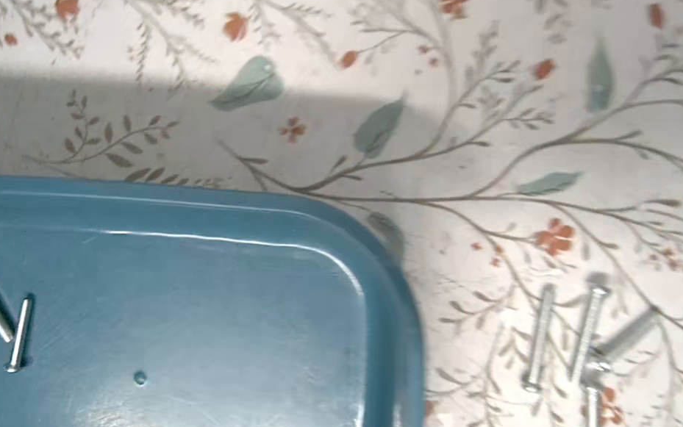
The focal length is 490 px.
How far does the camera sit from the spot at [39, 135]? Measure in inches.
9.2
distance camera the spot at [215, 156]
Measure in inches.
9.0
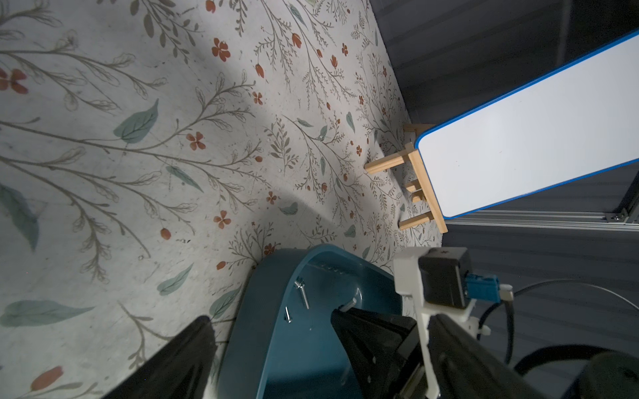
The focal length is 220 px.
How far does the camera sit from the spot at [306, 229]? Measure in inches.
10.5
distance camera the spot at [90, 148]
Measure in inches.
5.1
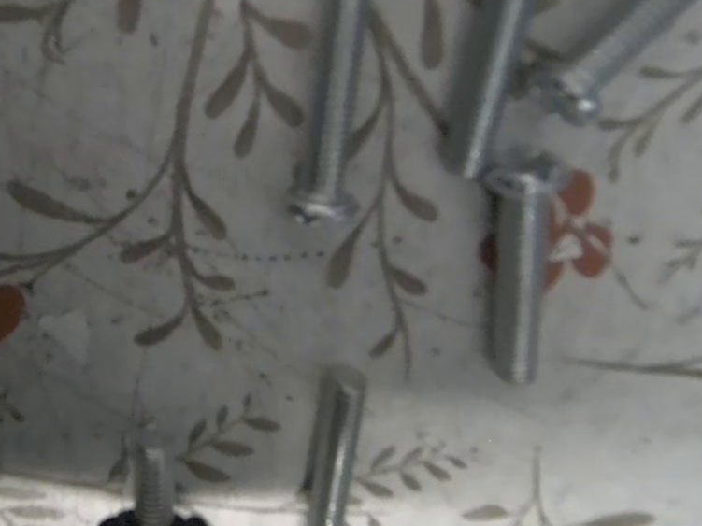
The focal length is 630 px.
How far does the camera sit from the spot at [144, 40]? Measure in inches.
2.9
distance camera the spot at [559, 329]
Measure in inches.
4.4
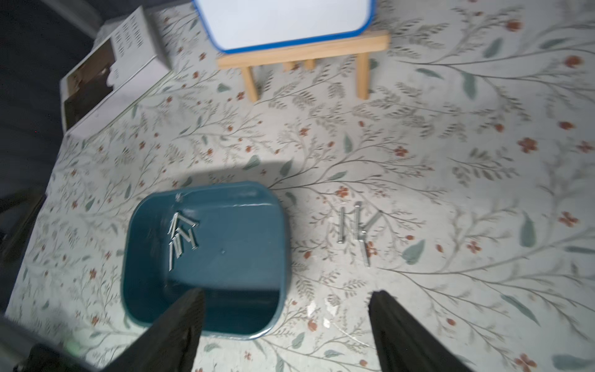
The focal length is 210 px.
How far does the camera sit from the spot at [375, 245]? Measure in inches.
10.4
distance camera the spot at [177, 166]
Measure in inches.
15.4
